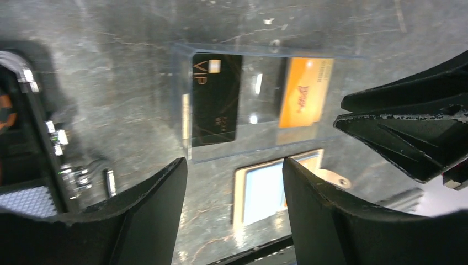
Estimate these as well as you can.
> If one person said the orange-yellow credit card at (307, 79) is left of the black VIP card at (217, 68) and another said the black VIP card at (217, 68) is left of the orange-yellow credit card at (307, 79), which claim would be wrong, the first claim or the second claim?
the first claim
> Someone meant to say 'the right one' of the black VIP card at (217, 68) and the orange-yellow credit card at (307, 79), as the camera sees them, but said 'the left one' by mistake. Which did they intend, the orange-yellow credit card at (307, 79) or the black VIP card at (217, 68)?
the orange-yellow credit card
